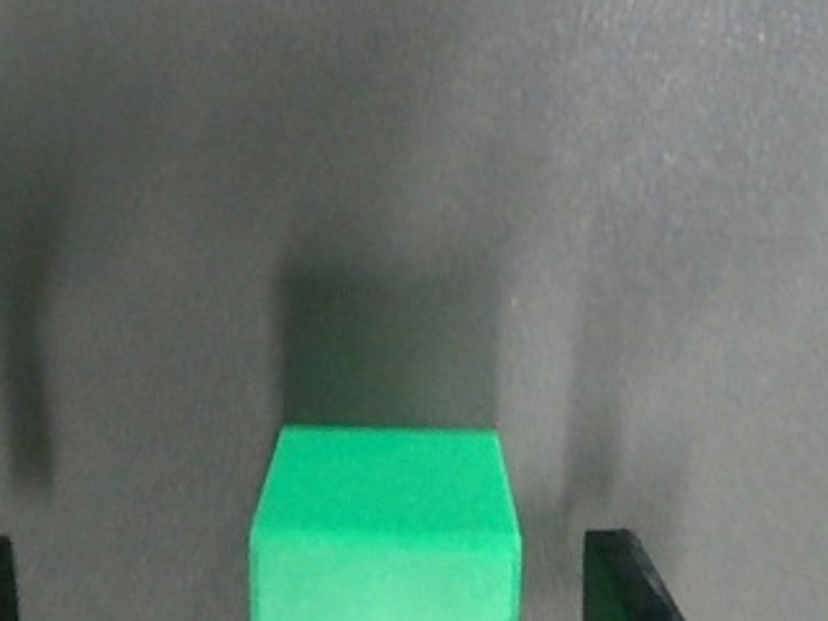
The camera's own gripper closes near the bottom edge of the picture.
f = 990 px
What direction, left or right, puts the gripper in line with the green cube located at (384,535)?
Right.
